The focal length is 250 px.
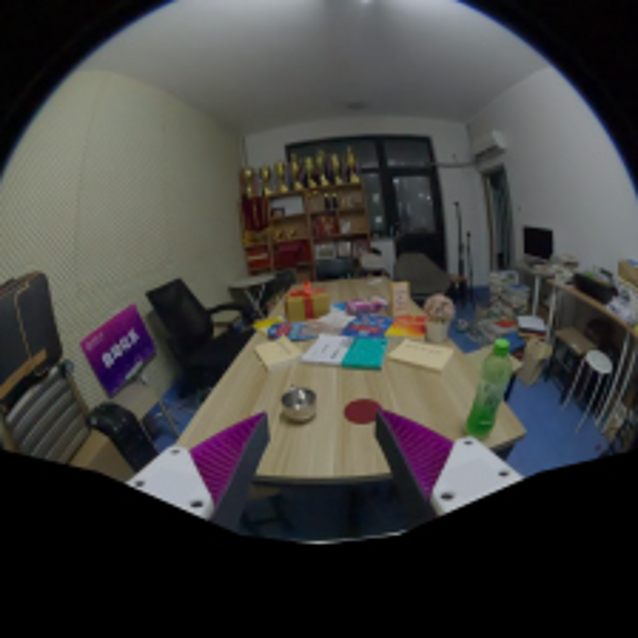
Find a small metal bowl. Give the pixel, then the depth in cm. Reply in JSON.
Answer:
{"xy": [297, 405], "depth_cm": 57.9}

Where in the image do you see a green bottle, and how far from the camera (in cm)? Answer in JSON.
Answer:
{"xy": [491, 394], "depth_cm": 34.4}

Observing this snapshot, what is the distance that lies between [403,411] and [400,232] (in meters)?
3.35

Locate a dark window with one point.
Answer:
[400,178]

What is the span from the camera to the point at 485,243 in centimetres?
321.0

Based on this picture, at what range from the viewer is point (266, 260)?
3515 mm

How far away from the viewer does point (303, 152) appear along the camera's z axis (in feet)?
10.17

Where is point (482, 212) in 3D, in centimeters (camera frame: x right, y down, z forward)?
(257.7, -167.6, 305.4)

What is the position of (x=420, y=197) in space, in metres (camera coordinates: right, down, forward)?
(1.472, -1.771, 3.167)

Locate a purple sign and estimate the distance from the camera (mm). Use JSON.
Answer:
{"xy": [118, 348], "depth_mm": 1217}

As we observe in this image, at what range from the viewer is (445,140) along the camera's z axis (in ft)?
9.08

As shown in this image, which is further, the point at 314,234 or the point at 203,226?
the point at 314,234

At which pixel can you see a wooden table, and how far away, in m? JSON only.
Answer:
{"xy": [314, 428], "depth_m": 0.520}

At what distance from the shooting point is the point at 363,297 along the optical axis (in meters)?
1.43

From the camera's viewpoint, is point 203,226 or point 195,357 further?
point 203,226

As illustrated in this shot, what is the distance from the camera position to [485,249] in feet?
10.62

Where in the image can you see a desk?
[596, 303]

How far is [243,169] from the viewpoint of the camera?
3111 mm

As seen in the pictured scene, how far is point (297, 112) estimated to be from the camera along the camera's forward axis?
8.595ft

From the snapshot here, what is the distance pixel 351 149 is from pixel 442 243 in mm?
1966

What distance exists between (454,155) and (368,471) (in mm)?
4255

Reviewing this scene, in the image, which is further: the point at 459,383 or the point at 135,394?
the point at 135,394

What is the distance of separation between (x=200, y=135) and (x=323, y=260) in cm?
213.6
